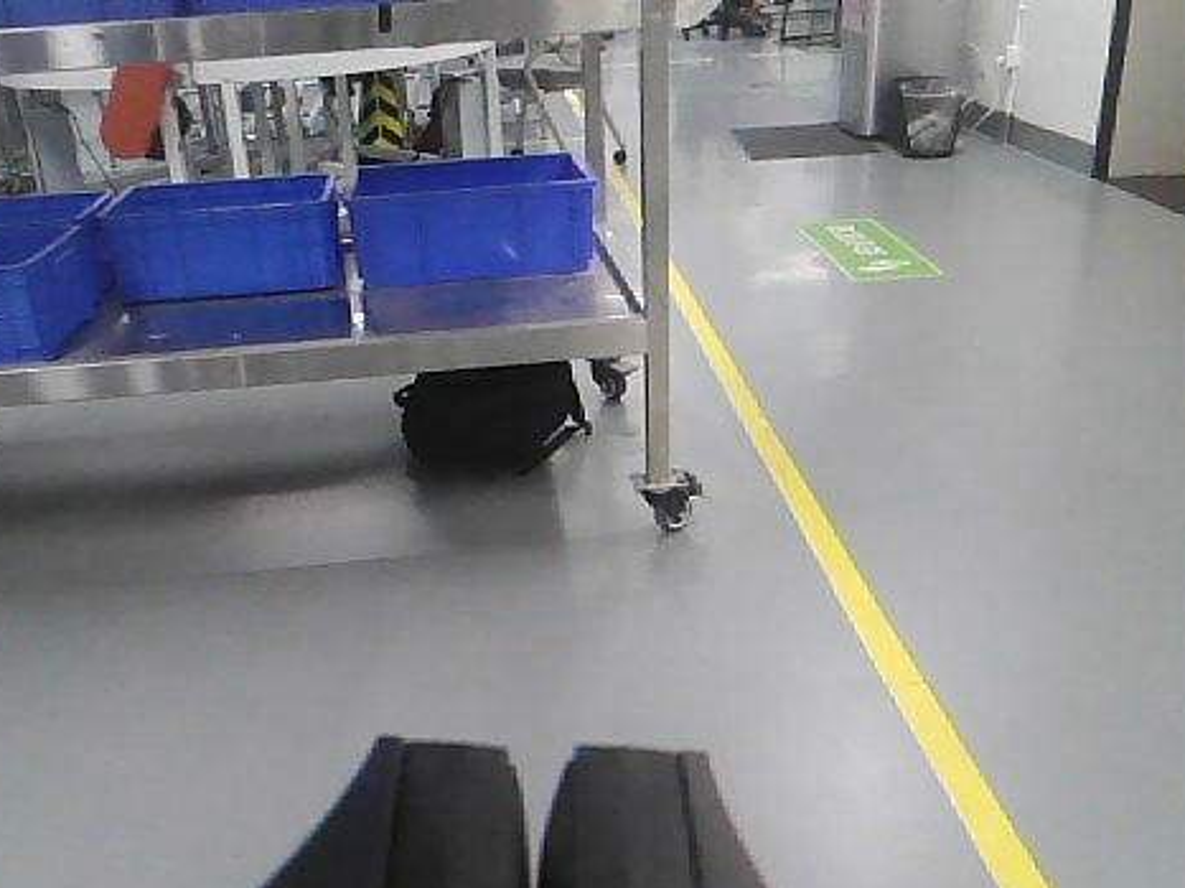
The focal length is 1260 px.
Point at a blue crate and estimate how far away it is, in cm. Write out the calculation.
Location: (484, 217)
Edges: (353, 227), (594, 210)
Size in pixels = sqrt((594 - 353)^2 + (227 - 210)^2) = 242 px
Physical size: about 43.6 cm
Distance from the camera = focal length * physical size / size in pixels = 1260 * 43.6 / 242 = 227.0 cm
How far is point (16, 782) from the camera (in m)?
1.617
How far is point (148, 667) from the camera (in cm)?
185.1
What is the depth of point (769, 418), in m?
2.622
